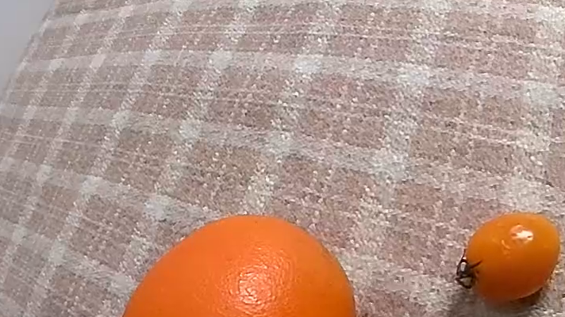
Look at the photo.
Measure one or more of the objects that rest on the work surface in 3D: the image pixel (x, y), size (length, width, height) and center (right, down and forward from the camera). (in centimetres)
- orange cherry tomato: [510, 257]; [3.0, 2.2, 2.0]; [6.7, 2.8, 13.0] cm

